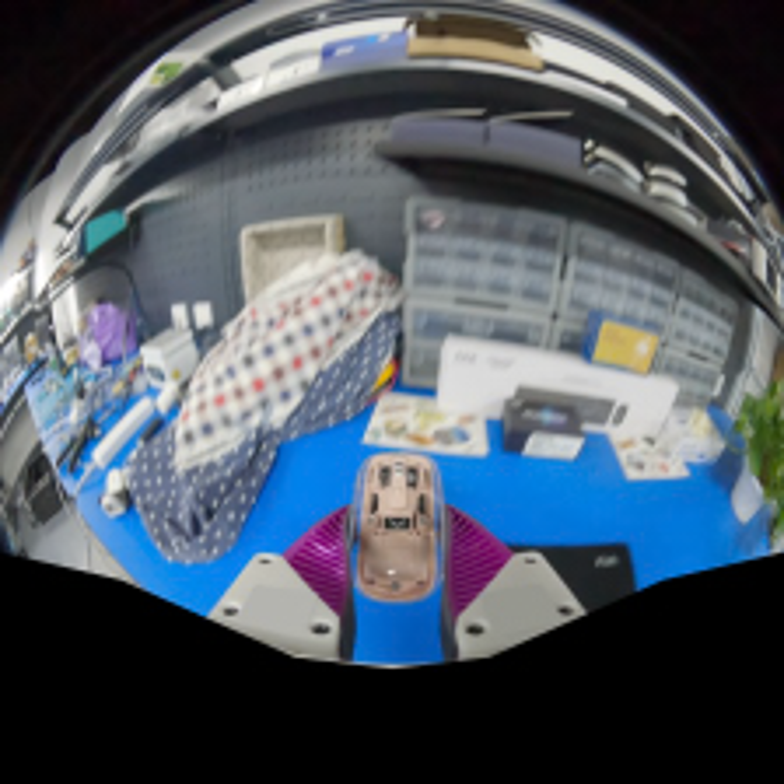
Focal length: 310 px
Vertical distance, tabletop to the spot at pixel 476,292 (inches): 9
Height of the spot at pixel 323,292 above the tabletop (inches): 9
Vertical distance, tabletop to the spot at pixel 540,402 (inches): 2
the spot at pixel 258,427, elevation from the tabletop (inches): 2
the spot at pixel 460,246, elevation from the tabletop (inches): 12
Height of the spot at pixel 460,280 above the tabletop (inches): 10
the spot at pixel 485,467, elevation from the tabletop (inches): 0
